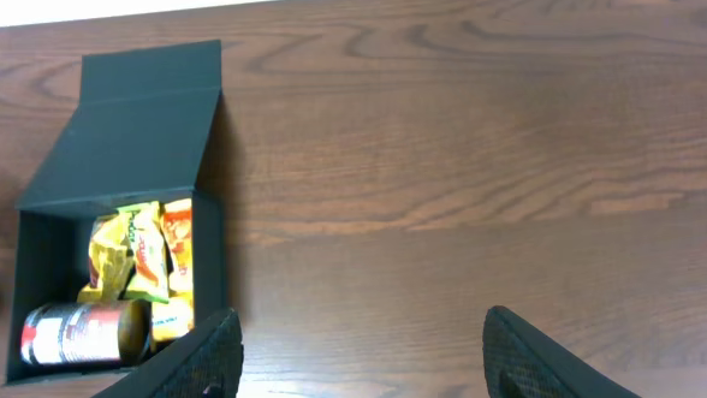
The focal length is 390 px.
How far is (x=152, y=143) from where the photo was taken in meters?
0.473

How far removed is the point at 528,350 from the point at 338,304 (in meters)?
0.413

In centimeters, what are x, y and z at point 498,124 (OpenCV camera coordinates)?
(19.0, -9.8, 50.8)

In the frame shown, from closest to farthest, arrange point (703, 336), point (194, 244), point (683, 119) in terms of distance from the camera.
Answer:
1. point (194, 244)
2. point (703, 336)
3. point (683, 119)

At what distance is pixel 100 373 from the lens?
39.4cm

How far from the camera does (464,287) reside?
0.465 metres

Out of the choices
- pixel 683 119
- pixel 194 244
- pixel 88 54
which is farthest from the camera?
pixel 88 54

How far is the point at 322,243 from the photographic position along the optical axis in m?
0.485

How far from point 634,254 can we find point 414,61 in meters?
0.367

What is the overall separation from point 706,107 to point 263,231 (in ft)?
1.951

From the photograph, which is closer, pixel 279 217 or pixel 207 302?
pixel 207 302

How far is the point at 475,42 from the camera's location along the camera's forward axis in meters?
0.534

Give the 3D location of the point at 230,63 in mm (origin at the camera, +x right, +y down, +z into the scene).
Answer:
(-173, -191, 546)

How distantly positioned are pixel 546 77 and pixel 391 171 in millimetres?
248

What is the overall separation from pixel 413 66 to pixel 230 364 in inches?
19.86

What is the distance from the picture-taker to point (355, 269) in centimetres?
47.6

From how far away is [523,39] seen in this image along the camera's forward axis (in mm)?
532

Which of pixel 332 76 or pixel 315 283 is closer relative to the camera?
pixel 315 283

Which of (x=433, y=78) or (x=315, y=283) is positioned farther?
(x=433, y=78)

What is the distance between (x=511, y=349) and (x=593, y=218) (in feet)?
1.578

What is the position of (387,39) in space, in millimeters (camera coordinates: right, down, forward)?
(48, -224, 543)

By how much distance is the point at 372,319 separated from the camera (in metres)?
0.463

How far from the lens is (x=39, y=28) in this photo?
575 mm
